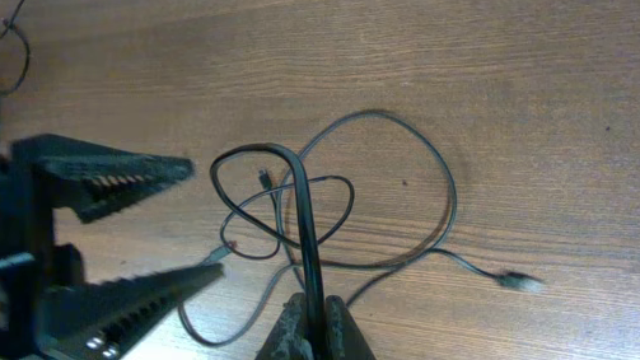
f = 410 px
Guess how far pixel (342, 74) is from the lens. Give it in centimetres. 43.4cm
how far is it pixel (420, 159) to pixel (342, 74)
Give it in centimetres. 12.2cm
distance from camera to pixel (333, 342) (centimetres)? 7.0cm
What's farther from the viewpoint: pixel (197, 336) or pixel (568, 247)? Pixel (197, 336)
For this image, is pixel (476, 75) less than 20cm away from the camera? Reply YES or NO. NO
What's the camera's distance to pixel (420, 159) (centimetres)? 40.4cm
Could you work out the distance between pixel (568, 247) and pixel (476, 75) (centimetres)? 17.3cm
